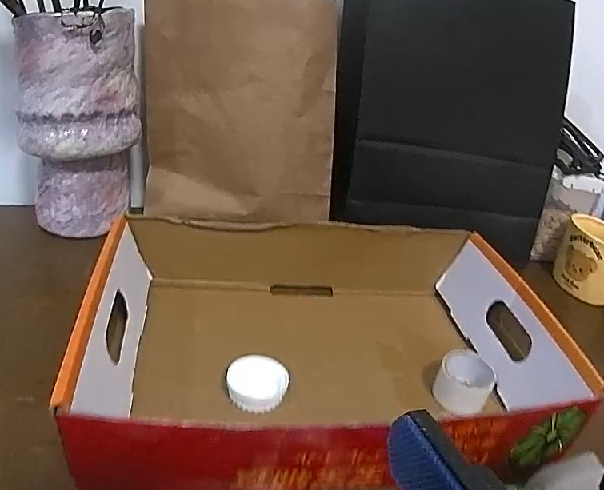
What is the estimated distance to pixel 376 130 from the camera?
1.580ft

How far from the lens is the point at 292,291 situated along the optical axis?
1.469 feet

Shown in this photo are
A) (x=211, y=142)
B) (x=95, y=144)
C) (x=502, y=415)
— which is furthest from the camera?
(x=211, y=142)

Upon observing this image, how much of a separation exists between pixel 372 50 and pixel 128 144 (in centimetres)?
25.8

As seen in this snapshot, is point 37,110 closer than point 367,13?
Yes

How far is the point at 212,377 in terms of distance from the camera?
0.33 metres

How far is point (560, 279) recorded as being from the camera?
0.55 m

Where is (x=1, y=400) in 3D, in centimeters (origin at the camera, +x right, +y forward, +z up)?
(-19.4, 26.9, -10.5)

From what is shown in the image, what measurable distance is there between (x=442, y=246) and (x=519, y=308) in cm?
10.9

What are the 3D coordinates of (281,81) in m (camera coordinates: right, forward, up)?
(-0.016, 0.489, 0.167)

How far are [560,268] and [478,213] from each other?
138 mm

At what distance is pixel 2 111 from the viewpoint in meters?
0.50

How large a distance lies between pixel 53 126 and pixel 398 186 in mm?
349

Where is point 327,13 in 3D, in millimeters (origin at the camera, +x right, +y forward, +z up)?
(37, 477, 240)

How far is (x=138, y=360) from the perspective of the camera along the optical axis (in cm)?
33.0

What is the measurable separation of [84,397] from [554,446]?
0.29m

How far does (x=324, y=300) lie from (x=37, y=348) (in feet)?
0.81

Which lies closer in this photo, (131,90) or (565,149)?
(131,90)

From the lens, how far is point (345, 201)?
51.6cm

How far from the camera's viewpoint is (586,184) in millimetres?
542

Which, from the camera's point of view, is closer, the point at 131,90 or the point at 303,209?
the point at 131,90

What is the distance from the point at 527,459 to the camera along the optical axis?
0.910 feet

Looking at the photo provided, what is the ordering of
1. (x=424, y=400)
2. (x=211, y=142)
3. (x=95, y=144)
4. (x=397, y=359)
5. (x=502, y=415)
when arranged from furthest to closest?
(x=211, y=142) → (x=95, y=144) → (x=397, y=359) → (x=424, y=400) → (x=502, y=415)
